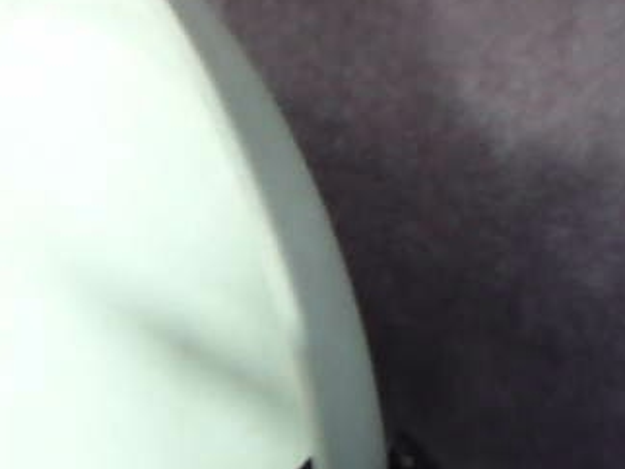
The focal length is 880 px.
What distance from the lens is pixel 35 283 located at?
220 mm

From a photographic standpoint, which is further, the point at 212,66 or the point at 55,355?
the point at 55,355

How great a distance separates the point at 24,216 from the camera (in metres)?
0.22

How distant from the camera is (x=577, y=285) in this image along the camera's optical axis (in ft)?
0.51

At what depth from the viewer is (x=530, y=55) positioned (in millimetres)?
159

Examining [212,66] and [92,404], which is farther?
[92,404]

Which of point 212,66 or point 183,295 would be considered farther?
point 183,295

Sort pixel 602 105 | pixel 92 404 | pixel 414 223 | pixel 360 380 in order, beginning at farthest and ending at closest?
pixel 92 404 > pixel 414 223 > pixel 602 105 > pixel 360 380

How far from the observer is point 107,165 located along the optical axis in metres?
0.19

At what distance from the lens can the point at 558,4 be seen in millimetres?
156

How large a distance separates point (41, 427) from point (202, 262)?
0.262 feet

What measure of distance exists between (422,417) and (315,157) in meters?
0.06

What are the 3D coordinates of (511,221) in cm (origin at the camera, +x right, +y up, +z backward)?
(3.7, 0.2, -16.2)

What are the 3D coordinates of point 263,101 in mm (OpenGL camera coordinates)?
(-6, 16, -109)

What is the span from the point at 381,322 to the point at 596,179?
0.06 m

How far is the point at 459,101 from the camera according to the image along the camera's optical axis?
0.17 meters

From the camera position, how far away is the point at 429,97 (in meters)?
0.17

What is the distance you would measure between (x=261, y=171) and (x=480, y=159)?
7.8 centimetres

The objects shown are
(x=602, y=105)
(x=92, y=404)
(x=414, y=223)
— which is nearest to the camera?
(x=602, y=105)

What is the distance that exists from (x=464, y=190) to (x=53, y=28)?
0.289 ft

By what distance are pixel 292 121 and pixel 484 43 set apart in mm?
51

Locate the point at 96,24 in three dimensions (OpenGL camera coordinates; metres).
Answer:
(-0.040, 0.039, -0.172)

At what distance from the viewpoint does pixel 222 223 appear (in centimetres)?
16.4
